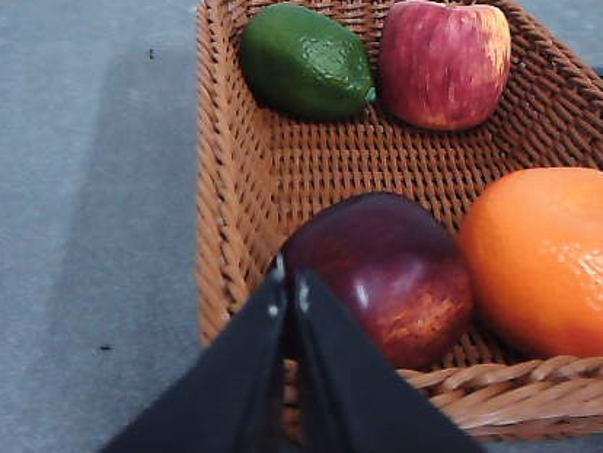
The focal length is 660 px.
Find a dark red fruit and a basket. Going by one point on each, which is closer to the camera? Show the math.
Dark red fruit: pixel (388, 273), depth ≈ 20.0 cm
Basket: pixel (227, 207), depth ≈ 22.4 cm
Comparison: 20.0 < 22.4
Closer to the camera: dark red fruit
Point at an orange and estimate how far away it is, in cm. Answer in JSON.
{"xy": [573, 260], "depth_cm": 21.2}
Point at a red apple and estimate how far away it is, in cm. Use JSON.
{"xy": [442, 63], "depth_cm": 33.5}
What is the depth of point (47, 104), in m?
0.40
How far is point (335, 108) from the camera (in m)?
0.36
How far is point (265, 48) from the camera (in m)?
0.36
